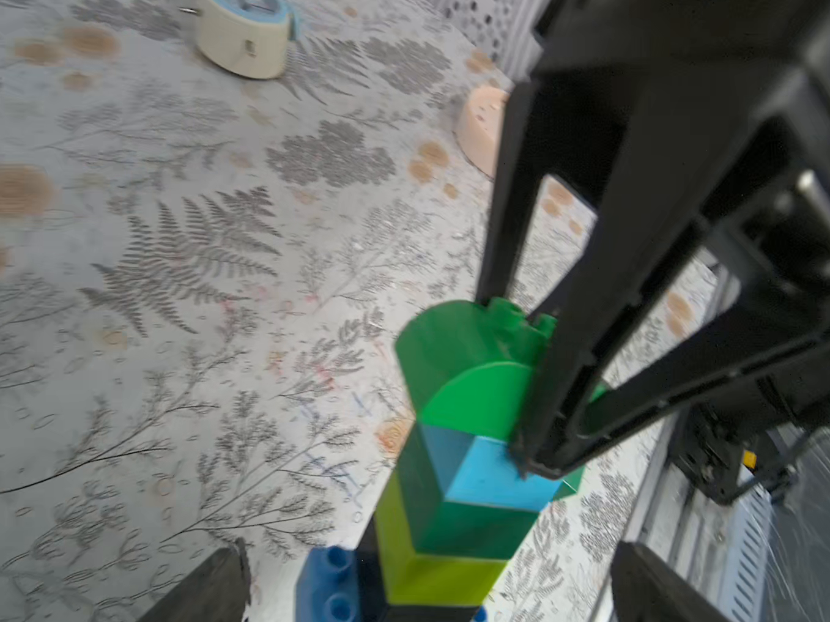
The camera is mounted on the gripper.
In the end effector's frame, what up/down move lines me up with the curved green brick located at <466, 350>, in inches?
1.7 in up
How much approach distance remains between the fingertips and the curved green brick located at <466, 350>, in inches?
0.7 in
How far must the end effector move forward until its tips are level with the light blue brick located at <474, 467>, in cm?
1.1 cm
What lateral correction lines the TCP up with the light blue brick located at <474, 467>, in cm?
1.2 cm right
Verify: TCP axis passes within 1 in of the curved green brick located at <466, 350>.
no
